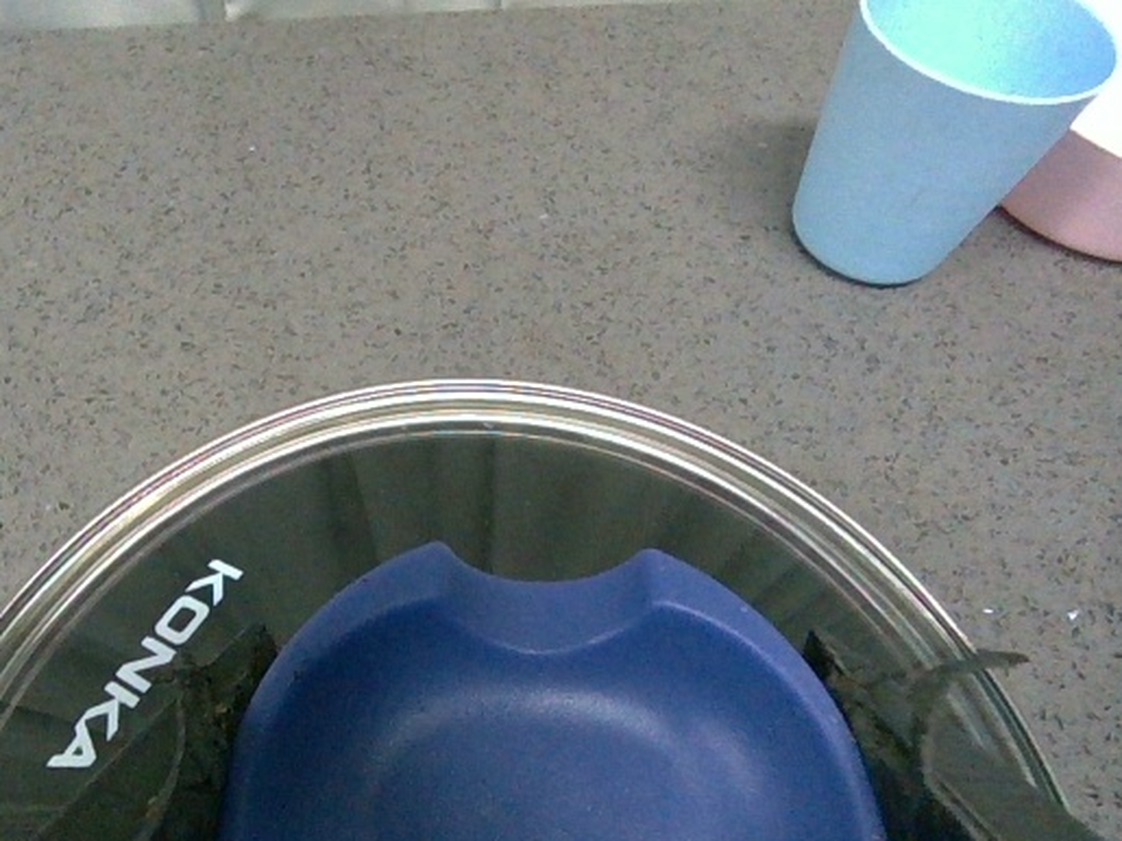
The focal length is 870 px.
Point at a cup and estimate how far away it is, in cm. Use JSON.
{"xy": [942, 118], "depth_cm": 25.0}
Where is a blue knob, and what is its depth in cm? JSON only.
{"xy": [550, 818], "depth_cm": 8.4}
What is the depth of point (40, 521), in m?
0.247
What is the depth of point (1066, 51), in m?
0.268
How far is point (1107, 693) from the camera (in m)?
0.237
